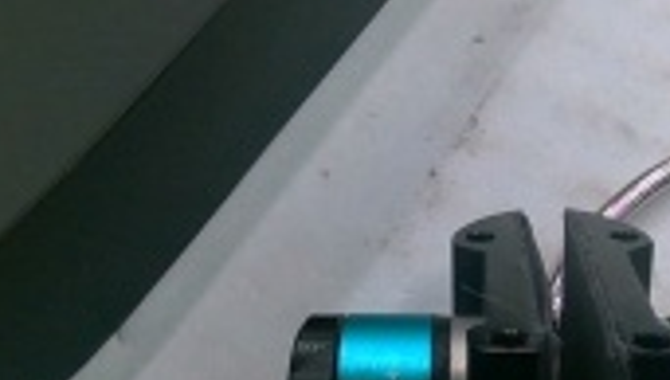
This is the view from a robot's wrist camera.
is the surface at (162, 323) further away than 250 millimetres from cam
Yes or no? no
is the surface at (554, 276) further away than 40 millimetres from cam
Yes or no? yes
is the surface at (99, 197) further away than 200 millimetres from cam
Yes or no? no
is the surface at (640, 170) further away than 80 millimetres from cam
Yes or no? yes
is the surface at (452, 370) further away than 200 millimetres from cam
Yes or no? no
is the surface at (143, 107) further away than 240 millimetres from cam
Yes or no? no
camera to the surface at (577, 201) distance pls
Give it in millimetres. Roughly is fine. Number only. 117
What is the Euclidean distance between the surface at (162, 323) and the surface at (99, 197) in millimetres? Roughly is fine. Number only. 23
